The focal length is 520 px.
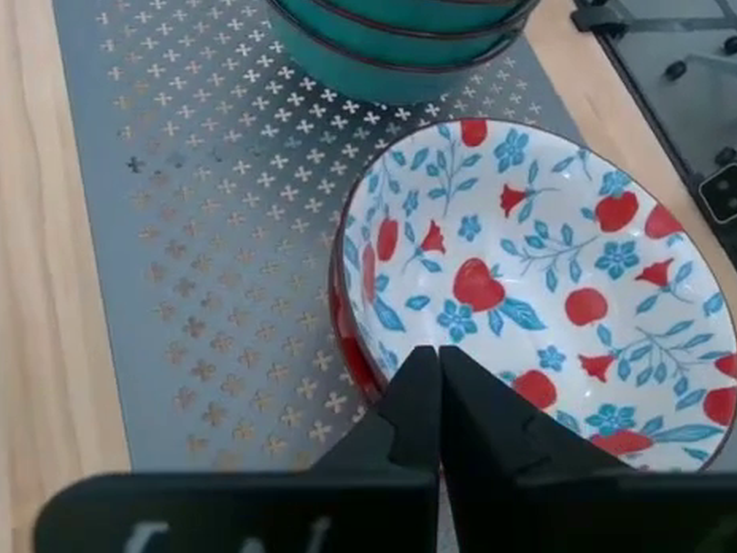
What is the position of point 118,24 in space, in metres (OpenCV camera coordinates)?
(-0.111, -0.112, 0.235)

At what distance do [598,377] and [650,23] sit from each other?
7.786 ft

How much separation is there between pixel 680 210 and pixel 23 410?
53.3cm

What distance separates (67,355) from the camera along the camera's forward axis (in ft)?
1.037

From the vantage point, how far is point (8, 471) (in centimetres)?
28.6

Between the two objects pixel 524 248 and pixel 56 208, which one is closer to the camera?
pixel 524 248

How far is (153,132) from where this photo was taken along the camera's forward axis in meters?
0.216

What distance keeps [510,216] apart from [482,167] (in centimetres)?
2.2

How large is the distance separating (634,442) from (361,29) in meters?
0.154

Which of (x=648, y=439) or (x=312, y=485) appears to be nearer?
(x=312, y=485)

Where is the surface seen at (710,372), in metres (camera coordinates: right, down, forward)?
(0.097, 0.027, 0.140)

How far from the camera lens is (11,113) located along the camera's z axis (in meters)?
0.378

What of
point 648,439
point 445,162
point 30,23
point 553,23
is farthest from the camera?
point 553,23

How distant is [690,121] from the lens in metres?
1.806

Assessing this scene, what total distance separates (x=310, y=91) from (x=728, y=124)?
2.141 metres

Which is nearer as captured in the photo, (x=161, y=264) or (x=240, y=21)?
(x=161, y=264)

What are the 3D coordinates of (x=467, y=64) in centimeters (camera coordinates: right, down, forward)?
(3.7, -7.9, 19.1)

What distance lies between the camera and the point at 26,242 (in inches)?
13.42

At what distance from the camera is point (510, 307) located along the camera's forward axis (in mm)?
179

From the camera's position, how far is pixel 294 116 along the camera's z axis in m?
0.234

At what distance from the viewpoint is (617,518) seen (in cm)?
3.4

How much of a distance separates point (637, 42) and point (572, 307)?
2221 mm

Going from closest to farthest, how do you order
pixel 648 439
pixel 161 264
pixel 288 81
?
pixel 648 439
pixel 161 264
pixel 288 81
